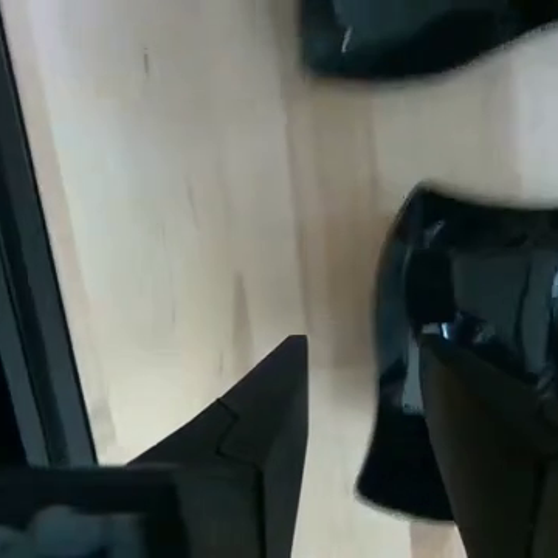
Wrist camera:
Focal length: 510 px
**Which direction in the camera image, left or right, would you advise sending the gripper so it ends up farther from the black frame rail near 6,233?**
Right

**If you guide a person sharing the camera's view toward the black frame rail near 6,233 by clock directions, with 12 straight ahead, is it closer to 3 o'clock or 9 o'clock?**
9 o'clock

